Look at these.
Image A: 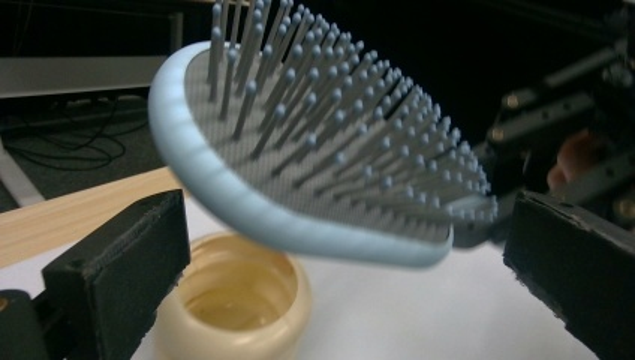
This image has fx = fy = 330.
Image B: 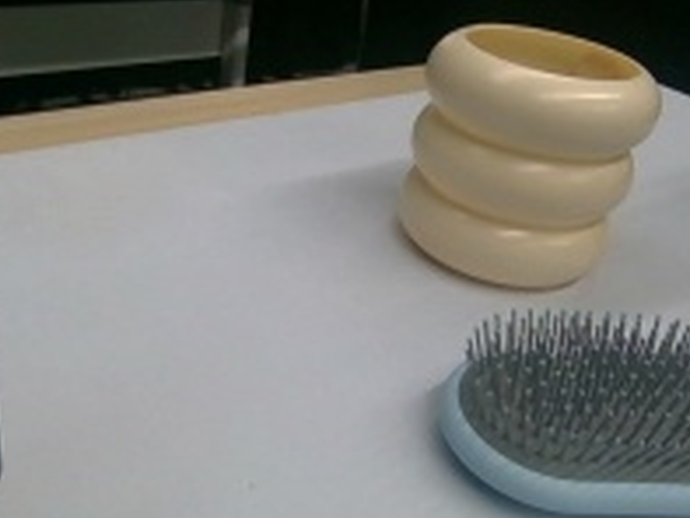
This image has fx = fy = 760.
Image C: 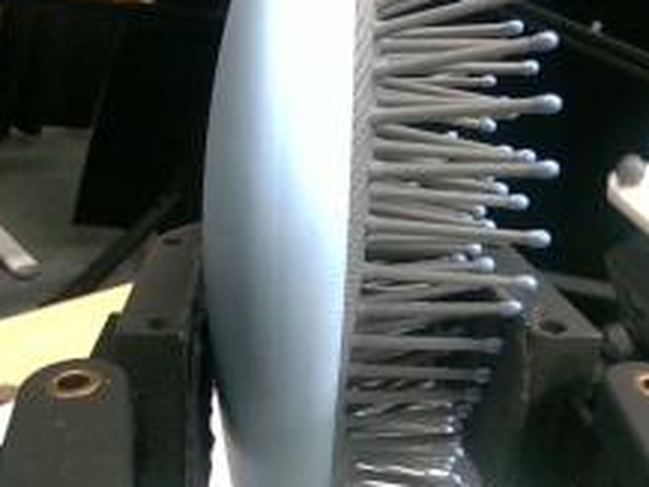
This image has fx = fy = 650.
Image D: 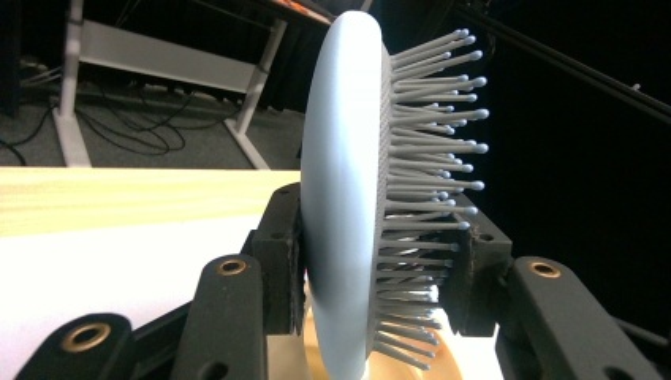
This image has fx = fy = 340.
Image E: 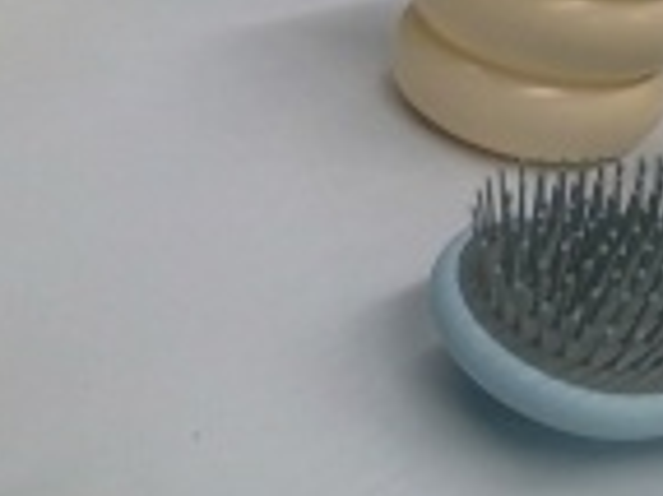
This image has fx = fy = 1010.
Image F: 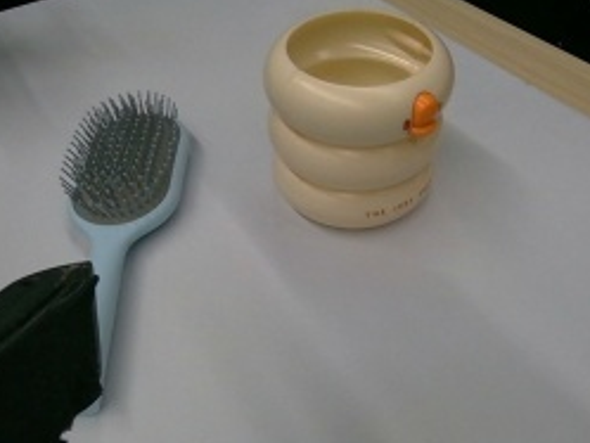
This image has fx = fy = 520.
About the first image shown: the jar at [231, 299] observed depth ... 26.7 cm
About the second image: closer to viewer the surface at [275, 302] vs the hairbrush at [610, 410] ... The hairbrush at [610, 410]
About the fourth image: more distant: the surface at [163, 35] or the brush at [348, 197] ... The surface at [163, 35]
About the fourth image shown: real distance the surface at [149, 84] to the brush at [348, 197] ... 201.9 cm
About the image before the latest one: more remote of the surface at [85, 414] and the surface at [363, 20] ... The surface at [363, 20]
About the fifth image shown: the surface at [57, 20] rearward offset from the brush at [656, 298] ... 13.2 cm
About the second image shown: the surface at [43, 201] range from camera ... 35.5 cm
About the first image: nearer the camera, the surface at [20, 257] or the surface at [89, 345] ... The surface at [89, 345]
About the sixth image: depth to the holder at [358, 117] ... 25.3 cm
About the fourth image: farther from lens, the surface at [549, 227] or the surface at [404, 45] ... The surface at [404, 45]
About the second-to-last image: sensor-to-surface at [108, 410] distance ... 23.7 cm
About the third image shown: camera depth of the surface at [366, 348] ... 9.1 cm
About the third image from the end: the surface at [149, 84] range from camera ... 176.1 cm
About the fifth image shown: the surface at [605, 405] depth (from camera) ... 23.2 cm
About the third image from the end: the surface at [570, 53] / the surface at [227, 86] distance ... 137.5 cm
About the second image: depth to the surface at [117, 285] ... 30.8 cm
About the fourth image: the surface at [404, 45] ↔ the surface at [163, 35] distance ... 99.4 cm
